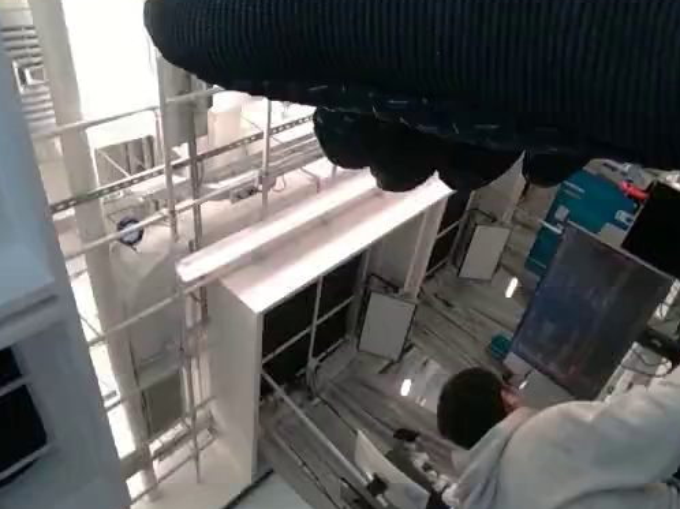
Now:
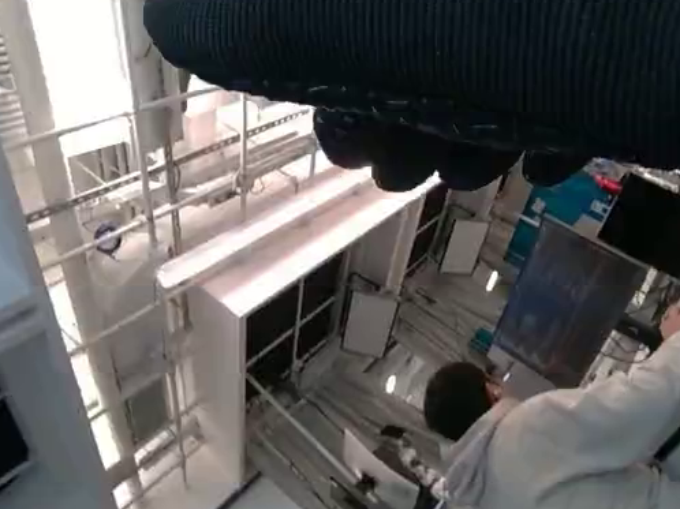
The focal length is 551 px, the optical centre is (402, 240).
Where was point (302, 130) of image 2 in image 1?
hidden
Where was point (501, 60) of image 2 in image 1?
on the gripper
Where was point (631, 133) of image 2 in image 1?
on the gripper
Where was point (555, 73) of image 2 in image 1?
on the gripper
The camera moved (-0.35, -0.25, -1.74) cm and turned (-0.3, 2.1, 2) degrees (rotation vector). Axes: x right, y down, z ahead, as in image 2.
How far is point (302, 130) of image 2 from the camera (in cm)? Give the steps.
In image 1: hidden, so can't triangulate
Depth by eye ≈ 324.8 cm
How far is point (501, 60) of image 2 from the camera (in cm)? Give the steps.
In image 1: it moves with the camera, so can't triangulate
Depth by eye ≈ 6.4 cm
